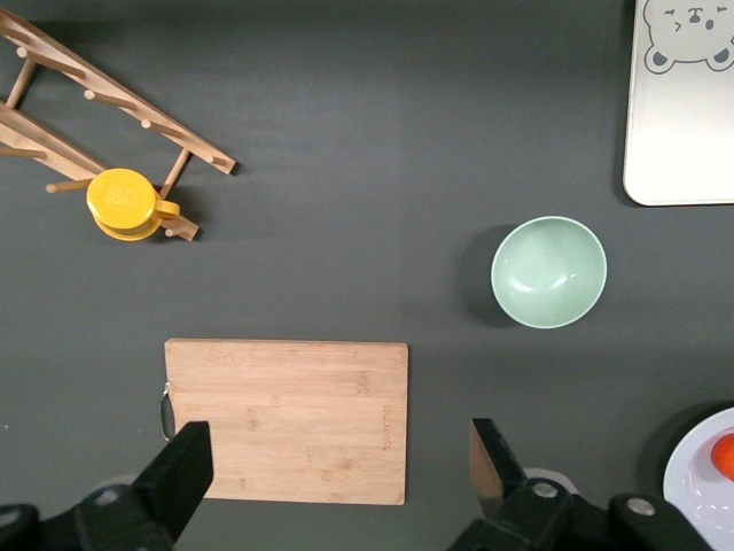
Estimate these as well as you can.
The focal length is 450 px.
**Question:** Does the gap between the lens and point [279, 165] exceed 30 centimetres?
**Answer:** Yes

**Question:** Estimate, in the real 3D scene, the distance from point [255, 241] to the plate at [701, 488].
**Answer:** Roughly 68.9 centimetres

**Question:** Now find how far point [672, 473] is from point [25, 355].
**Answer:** Roughly 90.5 centimetres

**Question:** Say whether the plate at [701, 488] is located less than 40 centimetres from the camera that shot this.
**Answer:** No

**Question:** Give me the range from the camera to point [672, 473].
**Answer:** Roughly 58.1 centimetres

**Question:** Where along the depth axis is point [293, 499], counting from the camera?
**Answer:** Roughly 63.8 centimetres

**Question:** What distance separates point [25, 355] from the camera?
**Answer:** Roughly 63.0 centimetres

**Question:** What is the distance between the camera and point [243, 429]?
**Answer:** Roughly 62.2 centimetres

